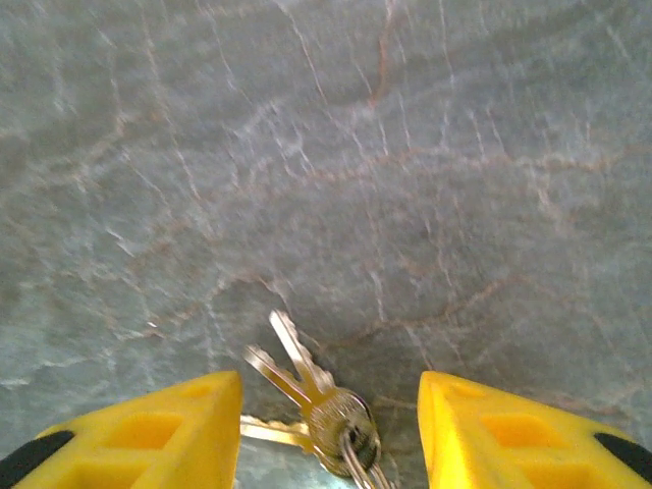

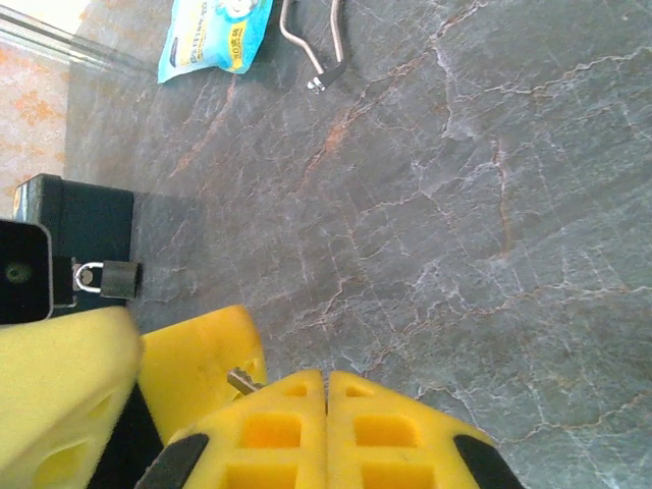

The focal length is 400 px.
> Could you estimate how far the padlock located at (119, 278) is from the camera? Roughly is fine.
Approximately 34 centimeters.
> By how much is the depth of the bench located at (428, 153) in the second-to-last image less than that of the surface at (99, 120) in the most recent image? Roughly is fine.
38 centimeters.
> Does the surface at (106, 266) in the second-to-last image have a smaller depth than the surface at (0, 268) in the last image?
Yes.
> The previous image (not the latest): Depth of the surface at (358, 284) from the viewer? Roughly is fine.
Approximately 10 centimeters.
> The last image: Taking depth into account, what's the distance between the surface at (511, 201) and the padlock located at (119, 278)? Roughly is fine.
Approximately 32 centimeters.
